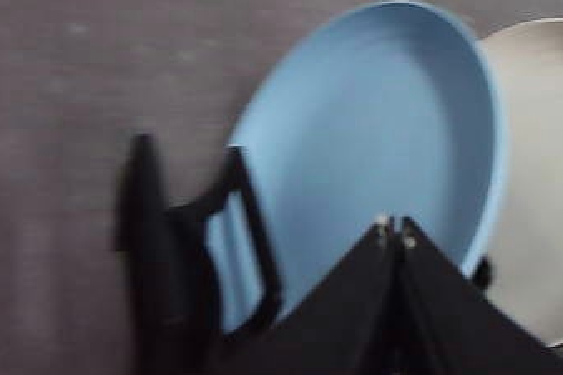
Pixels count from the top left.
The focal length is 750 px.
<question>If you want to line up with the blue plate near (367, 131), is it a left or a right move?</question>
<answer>left</answer>
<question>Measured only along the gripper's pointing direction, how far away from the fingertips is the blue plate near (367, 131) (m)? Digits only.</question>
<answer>0.275</answer>
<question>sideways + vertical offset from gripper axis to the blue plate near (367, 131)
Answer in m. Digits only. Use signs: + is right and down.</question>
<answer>[-0.015, 0.099]</answer>
